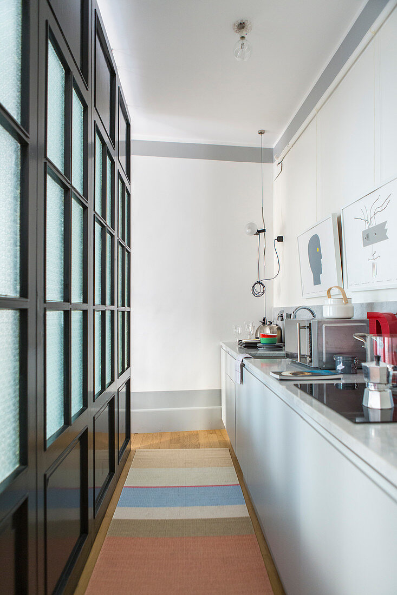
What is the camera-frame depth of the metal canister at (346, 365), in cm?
162.4
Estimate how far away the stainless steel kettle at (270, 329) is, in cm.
312.3
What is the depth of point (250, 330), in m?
3.232
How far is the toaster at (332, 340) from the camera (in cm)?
172.2
